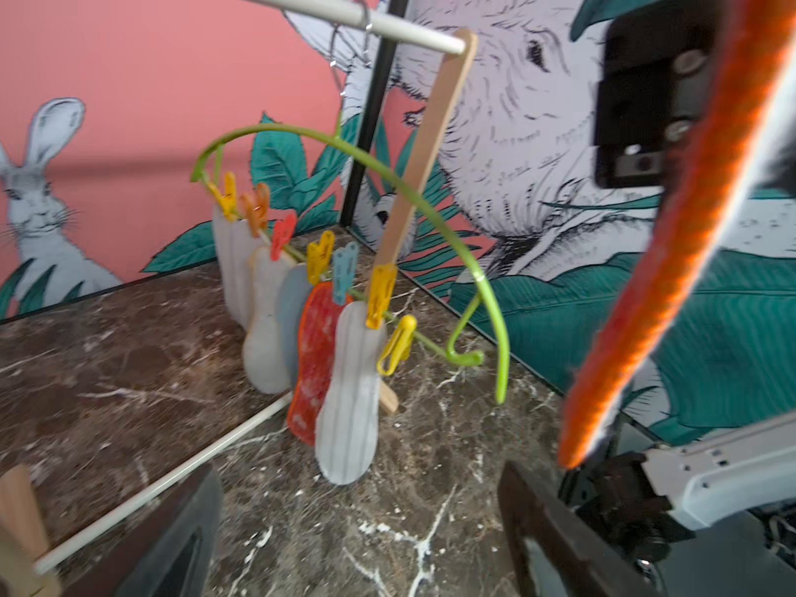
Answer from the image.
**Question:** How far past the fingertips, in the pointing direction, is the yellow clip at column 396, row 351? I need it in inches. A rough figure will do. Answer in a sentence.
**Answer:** Looking down the gripper's axis, the fingertips are behind the yellow clip at column 396, row 351 by 7 in.

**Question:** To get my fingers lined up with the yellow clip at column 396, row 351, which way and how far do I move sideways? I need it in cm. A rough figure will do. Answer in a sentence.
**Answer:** The lateral move that lines the hand up with the yellow clip at column 396, row 351 is 4 cm right.

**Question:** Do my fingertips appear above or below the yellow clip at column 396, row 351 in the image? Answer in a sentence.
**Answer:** The fingertips appear below the yellow clip at column 396, row 351 in the image.

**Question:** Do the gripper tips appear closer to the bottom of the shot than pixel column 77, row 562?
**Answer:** No.

